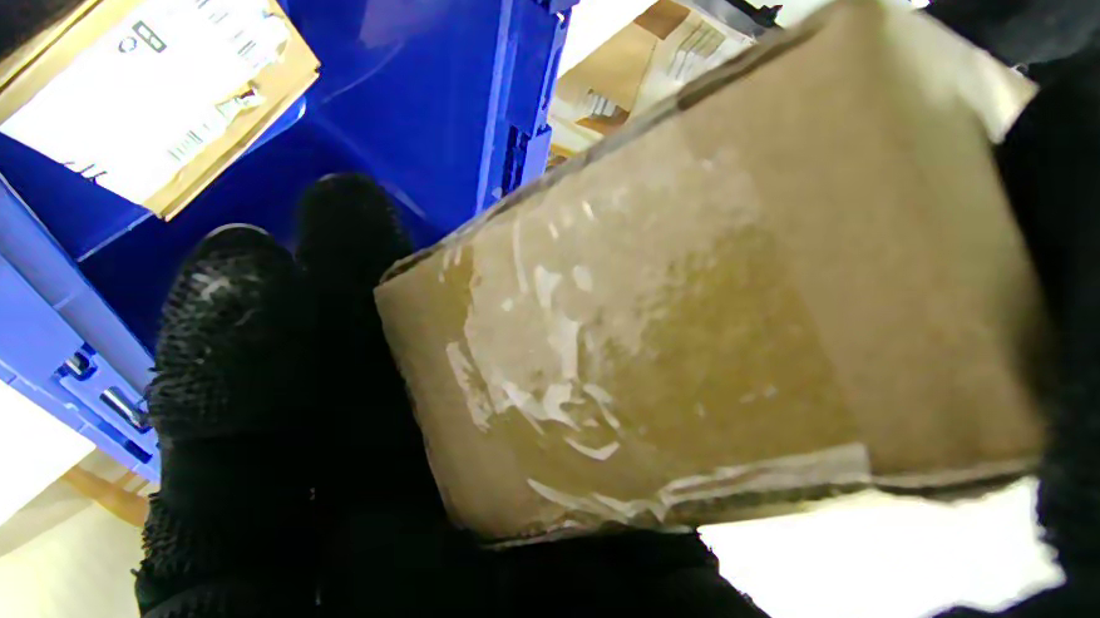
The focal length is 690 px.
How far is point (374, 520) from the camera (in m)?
0.10
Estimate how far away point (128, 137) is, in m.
0.27
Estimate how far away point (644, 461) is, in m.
0.08
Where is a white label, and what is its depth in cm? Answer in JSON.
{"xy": [147, 97], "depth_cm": 26.7}
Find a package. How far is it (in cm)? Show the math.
Position in the image: (721, 339)
Edges: (689, 85), (745, 516)
Span in pixels = √((745 - 689)² + (516 - 85)²) = 435 px
True span ≈ 4.7 cm
Depth = focal length × true span / span in pixels = 690 × 4.7 / 435 = 7.5 cm
